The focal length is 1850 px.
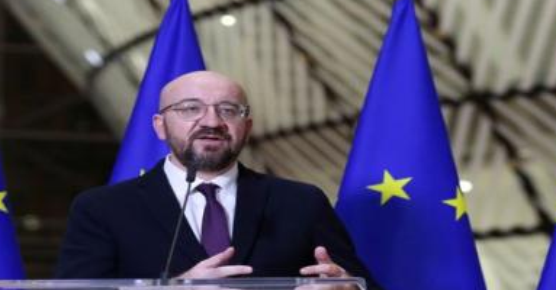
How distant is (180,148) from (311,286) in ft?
3.37

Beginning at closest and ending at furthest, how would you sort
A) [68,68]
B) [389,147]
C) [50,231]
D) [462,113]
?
[389,147] → [462,113] → [68,68] → [50,231]

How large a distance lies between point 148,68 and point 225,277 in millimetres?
3040

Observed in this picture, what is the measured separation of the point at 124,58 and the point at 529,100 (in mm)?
3102

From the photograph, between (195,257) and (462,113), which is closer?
(195,257)

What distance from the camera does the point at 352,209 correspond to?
6515 mm

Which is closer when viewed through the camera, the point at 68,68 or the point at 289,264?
the point at 289,264

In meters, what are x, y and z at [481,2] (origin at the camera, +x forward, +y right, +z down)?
(9.64, 1.05, -0.74)

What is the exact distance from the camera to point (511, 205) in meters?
10.6

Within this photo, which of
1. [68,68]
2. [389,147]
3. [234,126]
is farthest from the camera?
[68,68]

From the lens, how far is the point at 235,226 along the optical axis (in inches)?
192

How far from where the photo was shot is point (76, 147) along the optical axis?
72.8 feet

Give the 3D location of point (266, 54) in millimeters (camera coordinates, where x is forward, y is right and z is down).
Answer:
(10743, -67, -527)

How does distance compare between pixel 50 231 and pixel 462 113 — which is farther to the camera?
pixel 50 231

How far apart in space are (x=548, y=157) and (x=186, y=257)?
5.63 metres

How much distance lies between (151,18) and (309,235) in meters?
6.45

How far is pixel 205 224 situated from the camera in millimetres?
4839

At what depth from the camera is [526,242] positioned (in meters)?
10.7

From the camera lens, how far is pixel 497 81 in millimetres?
10006

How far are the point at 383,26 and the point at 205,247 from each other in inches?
213

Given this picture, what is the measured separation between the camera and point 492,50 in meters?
9.81

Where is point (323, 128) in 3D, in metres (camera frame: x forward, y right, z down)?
(10.85, 0.26, -0.10)

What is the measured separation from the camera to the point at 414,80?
661 cm
